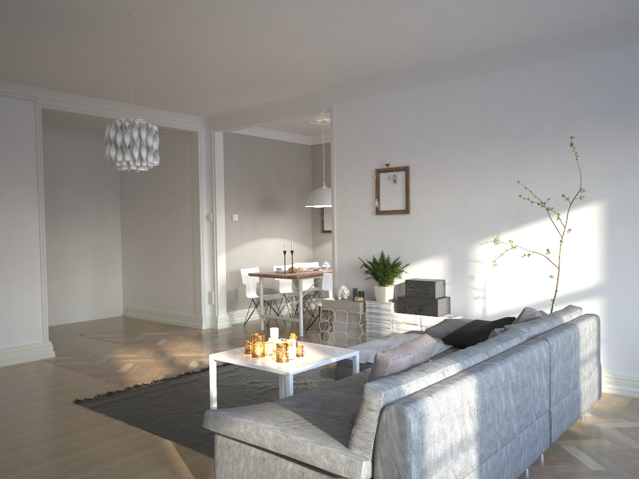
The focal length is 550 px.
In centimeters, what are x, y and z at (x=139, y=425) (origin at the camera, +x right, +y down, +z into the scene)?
(-121, 119, 372)

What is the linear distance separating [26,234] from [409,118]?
4032mm

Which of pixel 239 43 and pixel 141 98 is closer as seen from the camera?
pixel 239 43

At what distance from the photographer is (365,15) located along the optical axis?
383 centimetres

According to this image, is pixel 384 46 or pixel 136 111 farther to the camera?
pixel 136 111

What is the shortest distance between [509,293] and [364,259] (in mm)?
1557

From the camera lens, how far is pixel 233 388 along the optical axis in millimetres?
4573

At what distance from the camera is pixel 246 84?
18.4ft

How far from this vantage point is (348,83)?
18.5 ft

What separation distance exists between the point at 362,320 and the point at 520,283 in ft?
5.72

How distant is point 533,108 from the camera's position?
4627 millimetres

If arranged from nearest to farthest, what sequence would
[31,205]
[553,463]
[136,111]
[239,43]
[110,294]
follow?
[553,463] → [239,43] → [31,205] → [136,111] → [110,294]

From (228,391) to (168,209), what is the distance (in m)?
3.95

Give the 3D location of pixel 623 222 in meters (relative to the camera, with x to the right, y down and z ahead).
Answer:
(2.32, -0.20, 4.22)

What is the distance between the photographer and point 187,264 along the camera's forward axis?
7.54m

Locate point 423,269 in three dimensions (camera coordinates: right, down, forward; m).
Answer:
(1.00, 0.20, 5.35)

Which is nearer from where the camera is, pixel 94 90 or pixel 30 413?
pixel 30 413

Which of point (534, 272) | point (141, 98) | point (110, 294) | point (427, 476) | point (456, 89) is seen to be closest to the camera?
point (427, 476)

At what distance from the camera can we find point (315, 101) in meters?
6.10

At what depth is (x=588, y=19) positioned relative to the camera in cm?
397

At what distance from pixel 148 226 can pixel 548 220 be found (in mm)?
5629

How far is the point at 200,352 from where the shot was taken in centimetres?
596

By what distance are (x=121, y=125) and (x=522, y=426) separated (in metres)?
3.06
